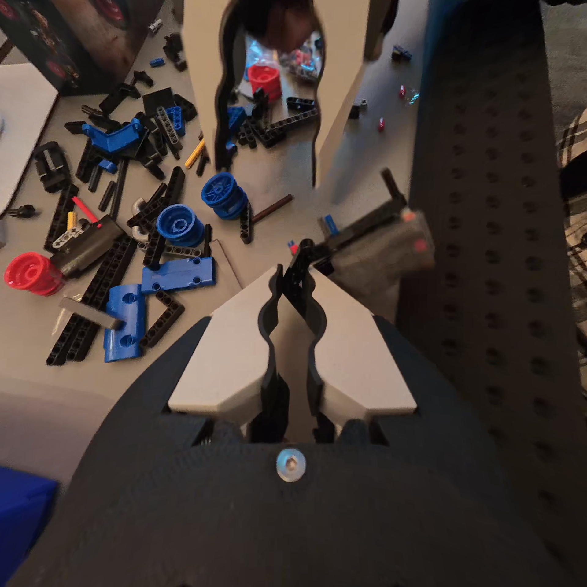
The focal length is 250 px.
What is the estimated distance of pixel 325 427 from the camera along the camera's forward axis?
156 millimetres

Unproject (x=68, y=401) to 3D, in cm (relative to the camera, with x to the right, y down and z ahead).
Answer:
(-16.0, 7.7, 17.5)

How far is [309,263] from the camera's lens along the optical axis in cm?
12.2

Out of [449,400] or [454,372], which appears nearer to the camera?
[449,400]

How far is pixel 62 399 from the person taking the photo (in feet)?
0.577

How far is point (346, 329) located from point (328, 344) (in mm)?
10

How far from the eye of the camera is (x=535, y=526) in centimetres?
11.9

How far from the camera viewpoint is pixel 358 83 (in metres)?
0.126

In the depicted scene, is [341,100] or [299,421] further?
[299,421]

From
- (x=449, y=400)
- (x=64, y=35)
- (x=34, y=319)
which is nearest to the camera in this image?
(x=449, y=400)

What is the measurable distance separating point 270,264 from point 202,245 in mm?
61

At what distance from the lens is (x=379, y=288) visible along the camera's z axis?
0.129 meters

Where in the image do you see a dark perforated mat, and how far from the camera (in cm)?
(495, 286), 15.5 cm

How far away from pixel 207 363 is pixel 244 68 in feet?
0.654

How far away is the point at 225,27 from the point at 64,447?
0.876 ft

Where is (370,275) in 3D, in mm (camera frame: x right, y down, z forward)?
(39, -9, 123)

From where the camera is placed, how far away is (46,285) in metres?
0.194

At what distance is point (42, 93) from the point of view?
0.276 metres
